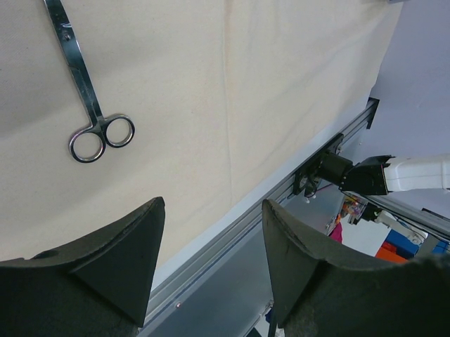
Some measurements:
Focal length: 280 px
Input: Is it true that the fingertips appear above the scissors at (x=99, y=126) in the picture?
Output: Nope.
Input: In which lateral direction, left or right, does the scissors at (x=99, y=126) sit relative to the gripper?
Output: With the gripper as reference, the scissors at (x=99, y=126) sits to the left.
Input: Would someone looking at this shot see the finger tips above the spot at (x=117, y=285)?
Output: Yep.
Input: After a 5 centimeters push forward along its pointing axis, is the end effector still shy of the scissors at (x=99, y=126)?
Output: Yep
